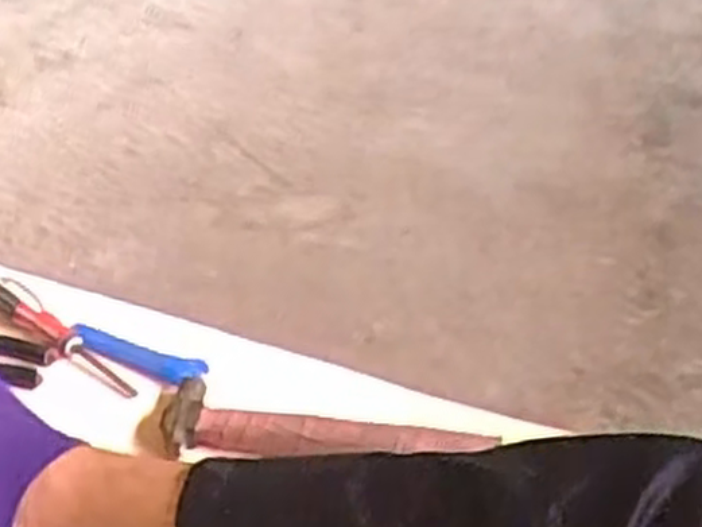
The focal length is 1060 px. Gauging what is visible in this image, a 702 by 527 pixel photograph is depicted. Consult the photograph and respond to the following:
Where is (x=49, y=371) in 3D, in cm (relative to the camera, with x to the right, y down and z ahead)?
(-24.3, 8.7, 84.4)

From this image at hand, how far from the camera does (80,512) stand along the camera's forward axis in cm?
67.7

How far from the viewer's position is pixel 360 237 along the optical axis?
0.989 metres

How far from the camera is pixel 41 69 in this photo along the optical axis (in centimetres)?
123.9

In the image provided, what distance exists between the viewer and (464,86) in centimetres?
105.8

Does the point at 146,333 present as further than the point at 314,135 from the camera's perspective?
No

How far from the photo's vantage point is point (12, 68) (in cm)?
122.4

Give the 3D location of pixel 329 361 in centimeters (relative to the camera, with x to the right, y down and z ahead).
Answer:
(-1.8, 8.1, 87.3)

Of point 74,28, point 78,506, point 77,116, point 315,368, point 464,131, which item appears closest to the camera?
point 78,506

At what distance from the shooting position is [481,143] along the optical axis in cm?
105.5

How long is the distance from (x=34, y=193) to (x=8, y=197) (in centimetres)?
2.5

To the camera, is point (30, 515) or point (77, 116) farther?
point (77, 116)

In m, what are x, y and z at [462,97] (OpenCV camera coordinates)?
(0.111, -0.164, 1.057)

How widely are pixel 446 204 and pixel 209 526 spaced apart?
1.432 feet

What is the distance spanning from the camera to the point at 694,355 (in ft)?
2.889

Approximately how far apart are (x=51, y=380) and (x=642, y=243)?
1.714ft

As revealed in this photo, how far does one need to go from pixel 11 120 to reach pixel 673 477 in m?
0.875

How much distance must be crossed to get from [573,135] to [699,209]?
14.1 cm

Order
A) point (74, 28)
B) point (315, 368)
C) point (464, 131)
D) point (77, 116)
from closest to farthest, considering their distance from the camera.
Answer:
point (315, 368) < point (464, 131) < point (77, 116) < point (74, 28)

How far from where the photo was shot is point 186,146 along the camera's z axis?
1.111 meters

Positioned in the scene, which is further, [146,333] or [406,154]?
[406,154]

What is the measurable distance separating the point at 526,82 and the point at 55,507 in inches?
25.50

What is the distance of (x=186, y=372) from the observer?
0.842 metres
